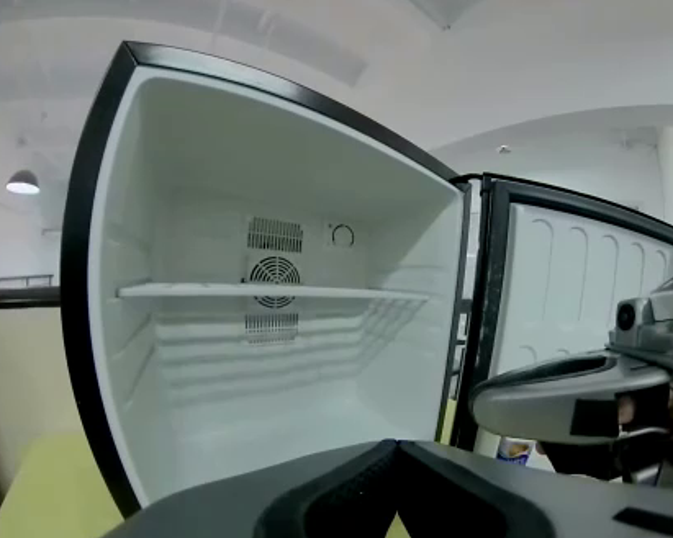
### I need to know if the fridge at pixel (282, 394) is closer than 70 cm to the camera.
yes

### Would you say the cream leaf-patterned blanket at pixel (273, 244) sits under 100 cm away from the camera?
I can't find the cream leaf-patterned blanket in this picture.

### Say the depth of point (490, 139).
approx. 178.6 cm

